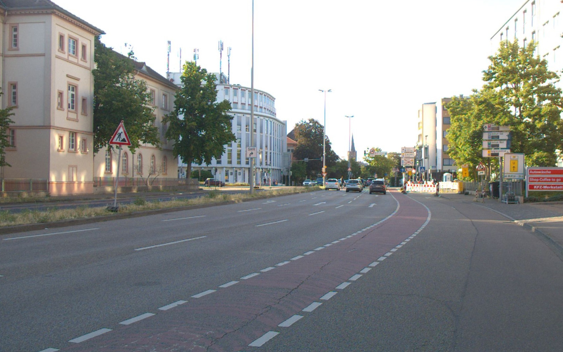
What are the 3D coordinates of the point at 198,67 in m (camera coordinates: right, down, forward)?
(-10.75, -13.41, 71.73)

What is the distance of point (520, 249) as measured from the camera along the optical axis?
39.5 ft

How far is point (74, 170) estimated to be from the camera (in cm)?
4297

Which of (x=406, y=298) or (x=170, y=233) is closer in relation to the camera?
(x=406, y=298)

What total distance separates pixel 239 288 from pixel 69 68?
39.1 m

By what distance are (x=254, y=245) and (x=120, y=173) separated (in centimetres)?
4977

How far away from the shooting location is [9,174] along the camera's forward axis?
39.7 m

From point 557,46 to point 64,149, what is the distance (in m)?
41.0

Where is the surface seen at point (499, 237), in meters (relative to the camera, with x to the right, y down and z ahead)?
(5.89, 1.59, 14.67)

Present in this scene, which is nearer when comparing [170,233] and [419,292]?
[419,292]

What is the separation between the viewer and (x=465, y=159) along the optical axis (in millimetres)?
52208

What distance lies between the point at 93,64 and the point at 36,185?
36.2 feet

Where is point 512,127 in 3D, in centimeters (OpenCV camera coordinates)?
(1557, -315, 3657)

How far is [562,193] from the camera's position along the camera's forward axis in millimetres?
33743

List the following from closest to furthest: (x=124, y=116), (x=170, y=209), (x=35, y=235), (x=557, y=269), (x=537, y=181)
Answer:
(x=557, y=269) → (x=35, y=235) → (x=170, y=209) → (x=537, y=181) → (x=124, y=116)

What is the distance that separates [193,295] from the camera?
7074 mm

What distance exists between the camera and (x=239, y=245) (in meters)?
12.0

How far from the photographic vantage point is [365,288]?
7.62 metres

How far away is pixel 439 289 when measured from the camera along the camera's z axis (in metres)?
7.69

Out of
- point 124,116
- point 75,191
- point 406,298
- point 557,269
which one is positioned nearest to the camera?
point 406,298

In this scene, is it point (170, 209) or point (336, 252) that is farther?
point (170, 209)

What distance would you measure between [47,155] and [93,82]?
8183 millimetres

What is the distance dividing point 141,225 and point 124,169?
45.9m
